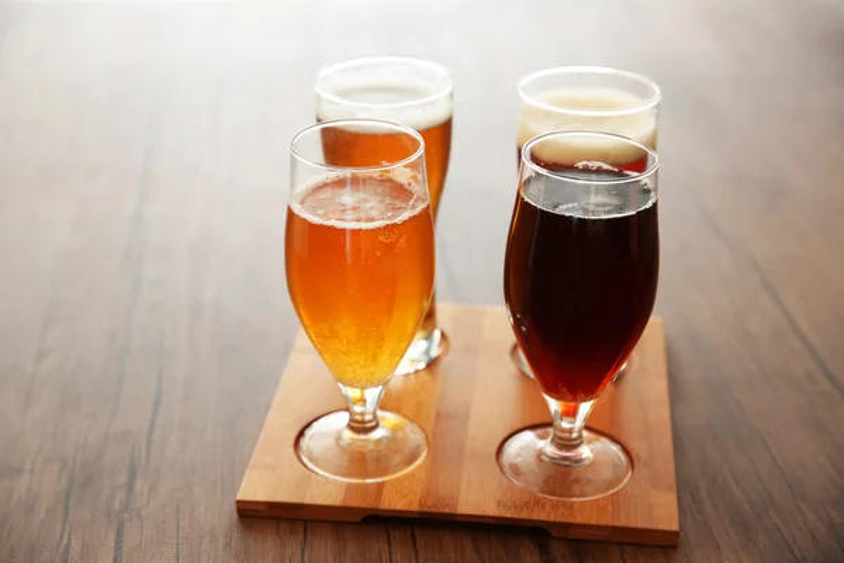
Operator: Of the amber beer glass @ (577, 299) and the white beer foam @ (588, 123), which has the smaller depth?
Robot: the amber beer glass
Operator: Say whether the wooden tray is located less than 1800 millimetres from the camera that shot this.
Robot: yes
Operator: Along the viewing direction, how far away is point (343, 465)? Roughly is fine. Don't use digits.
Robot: eight hundred ninety-four millimetres
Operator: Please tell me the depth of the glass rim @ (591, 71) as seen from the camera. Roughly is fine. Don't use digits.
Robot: one thousand twenty-five millimetres
